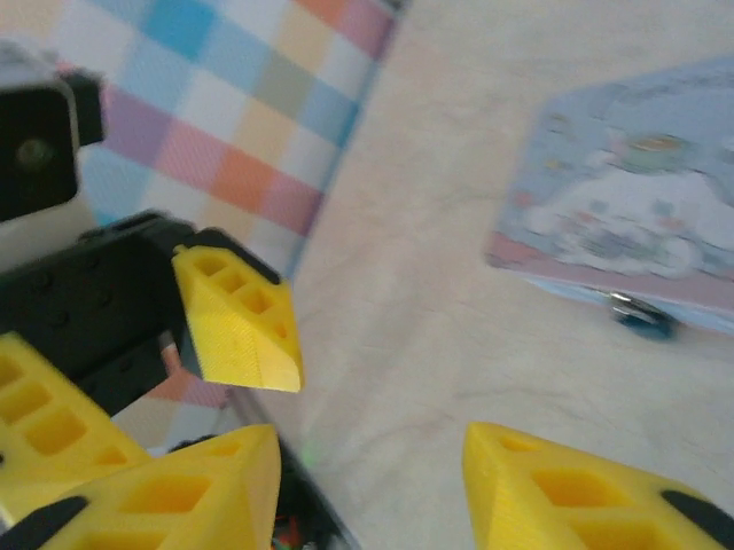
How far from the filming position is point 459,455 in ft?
1.20

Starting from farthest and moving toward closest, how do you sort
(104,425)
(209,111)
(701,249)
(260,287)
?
1. (209,111)
2. (701,249)
3. (260,287)
4. (104,425)

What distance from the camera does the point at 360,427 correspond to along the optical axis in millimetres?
480

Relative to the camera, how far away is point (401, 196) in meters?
0.56

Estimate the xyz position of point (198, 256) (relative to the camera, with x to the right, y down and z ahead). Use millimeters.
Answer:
(-59, -7, 164)

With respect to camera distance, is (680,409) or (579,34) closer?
(680,409)

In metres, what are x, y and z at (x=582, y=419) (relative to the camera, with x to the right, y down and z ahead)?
(0.146, 0.095, 0.297)

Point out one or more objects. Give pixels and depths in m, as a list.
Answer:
- pale blue tin (625, 219): 0.239 m

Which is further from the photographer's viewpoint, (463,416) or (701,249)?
(463,416)

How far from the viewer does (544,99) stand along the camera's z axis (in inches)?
16.56

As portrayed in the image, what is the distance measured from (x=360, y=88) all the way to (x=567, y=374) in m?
0.67

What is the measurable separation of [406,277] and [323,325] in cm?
16.8

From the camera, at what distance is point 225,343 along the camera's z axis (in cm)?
16.3

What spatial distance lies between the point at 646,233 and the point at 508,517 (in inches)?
8.40

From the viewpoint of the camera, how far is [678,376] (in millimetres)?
261

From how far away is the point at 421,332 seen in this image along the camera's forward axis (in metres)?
0.45

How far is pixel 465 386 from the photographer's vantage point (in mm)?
385

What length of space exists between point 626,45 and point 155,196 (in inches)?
24.88
